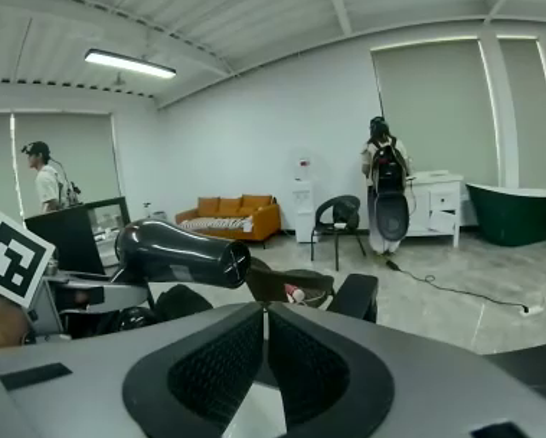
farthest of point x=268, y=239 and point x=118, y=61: Point x=268, y=239.
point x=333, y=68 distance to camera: 2.44m.
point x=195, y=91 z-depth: 3.26m.
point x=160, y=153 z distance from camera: 3.76m.
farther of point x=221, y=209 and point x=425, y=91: Point x=221, y=209.
